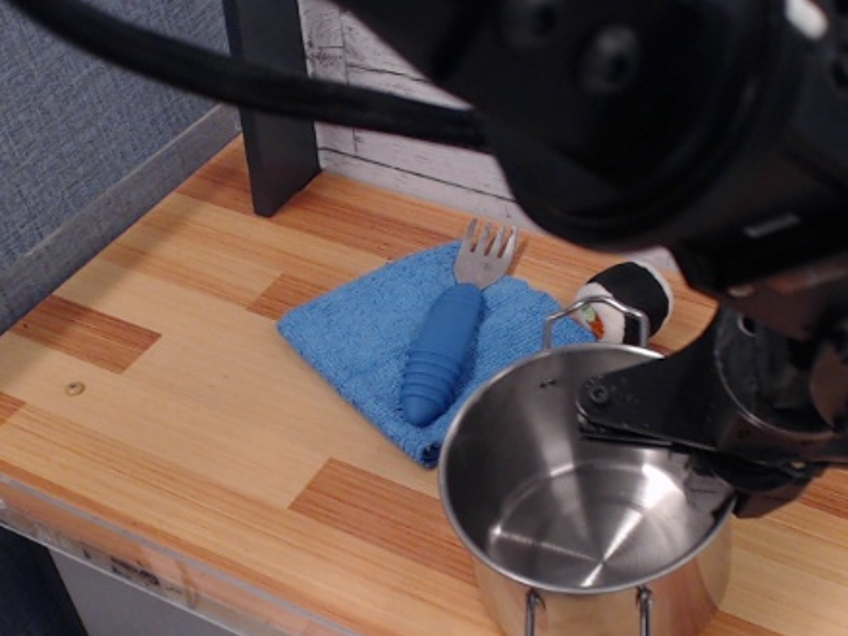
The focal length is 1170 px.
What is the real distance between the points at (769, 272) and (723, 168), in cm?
4.7
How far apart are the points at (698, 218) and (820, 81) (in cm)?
3.2
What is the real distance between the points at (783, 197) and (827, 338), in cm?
4.6
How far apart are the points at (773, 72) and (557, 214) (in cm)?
3.7
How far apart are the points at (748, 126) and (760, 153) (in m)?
0.004
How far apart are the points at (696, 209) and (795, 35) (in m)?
0.02
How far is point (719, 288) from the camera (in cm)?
19.5
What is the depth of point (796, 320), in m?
0.20
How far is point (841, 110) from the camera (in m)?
0.17
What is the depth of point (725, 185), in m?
0.15
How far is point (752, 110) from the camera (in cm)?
14.3
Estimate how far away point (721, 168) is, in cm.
14.5
